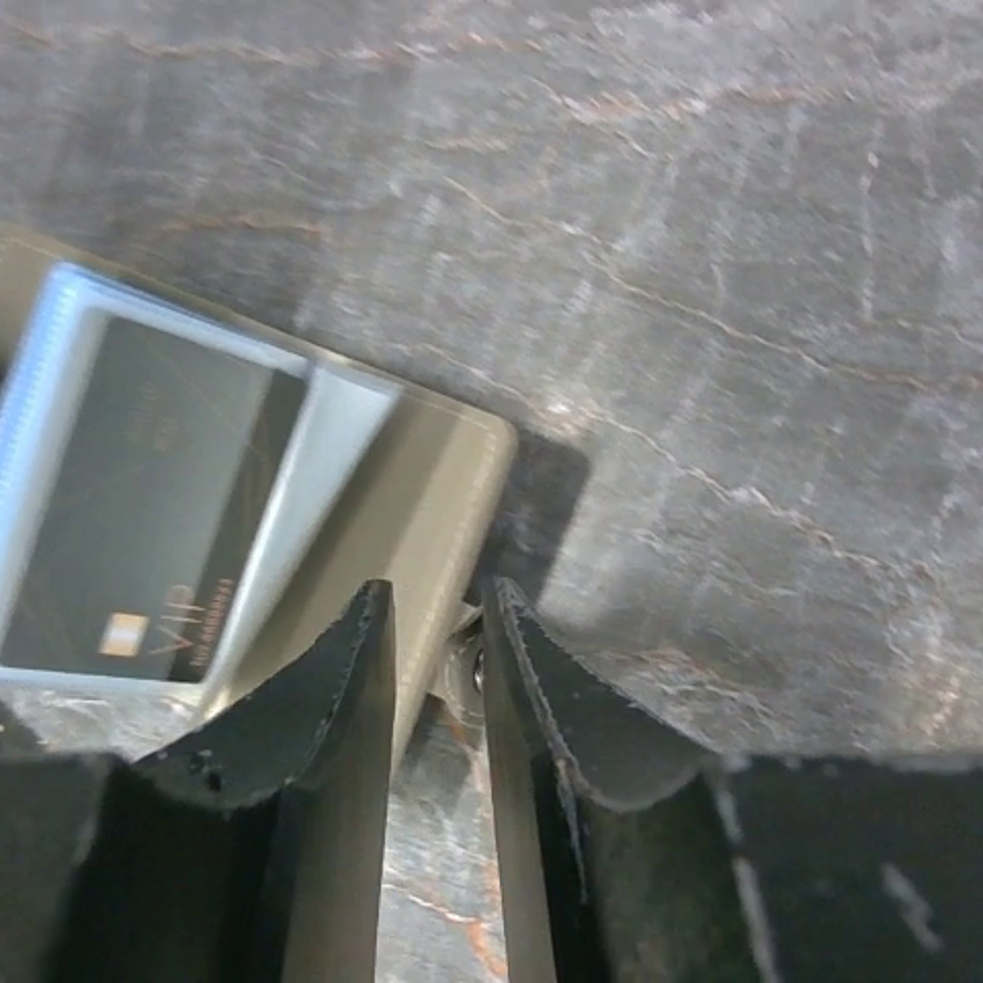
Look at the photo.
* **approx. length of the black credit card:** 82 millimeters.
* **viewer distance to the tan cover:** 211 millimeters.
